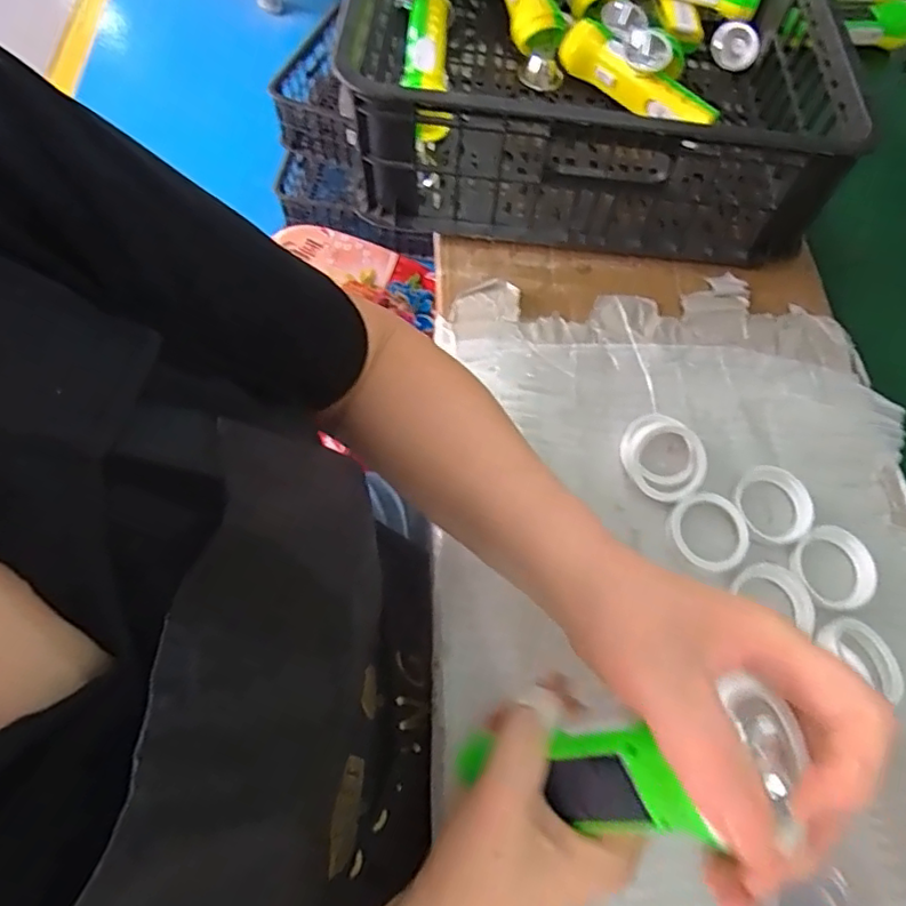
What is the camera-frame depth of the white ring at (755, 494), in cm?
46.0
